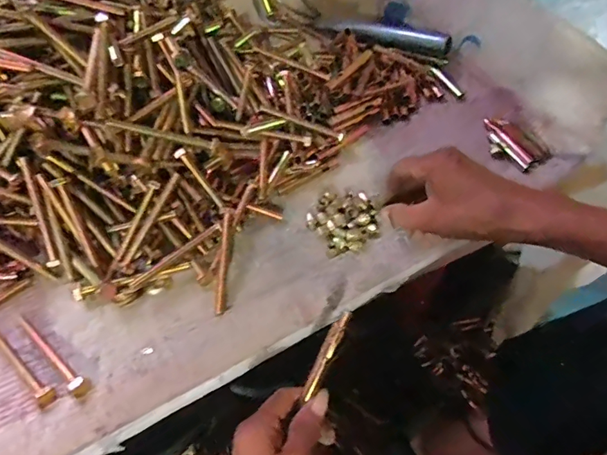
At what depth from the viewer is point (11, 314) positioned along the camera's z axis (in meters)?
0.424

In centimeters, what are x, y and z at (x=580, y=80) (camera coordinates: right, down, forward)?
(32.9, -17.4, 52.4)

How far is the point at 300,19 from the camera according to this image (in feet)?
2.361

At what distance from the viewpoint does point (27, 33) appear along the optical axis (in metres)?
0.428

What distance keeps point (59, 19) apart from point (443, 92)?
0.463 meters

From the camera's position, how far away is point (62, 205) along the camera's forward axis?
1.421 ft

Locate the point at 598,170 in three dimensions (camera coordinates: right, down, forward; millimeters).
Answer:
(405, -78, 607)

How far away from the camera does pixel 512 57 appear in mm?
559

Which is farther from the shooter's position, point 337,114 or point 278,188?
point 337,114

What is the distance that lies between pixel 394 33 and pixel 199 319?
471mm

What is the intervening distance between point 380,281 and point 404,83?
293 mm

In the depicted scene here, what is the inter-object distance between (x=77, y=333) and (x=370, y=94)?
415mm

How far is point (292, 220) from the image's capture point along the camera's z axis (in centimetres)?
49.4

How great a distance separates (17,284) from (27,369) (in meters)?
0.097

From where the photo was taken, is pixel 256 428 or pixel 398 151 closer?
pixel 256 428

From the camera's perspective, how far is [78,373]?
0.388 m

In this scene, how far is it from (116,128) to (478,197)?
0.327 meters

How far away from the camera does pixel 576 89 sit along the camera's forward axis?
0.528 metres

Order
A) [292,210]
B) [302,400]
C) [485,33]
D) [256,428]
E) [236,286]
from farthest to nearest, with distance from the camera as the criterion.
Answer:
1. [485,33]
2. [292,210]
3. [236,286]
4. [302,400]
5. [256,428]

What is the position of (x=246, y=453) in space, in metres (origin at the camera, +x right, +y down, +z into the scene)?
(-0.040, 0.159, 0.321)

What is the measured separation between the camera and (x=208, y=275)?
442 mm

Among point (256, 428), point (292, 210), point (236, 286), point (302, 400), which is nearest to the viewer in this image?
point (256, 428)

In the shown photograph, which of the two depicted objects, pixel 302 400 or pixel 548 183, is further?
pixel 548 183
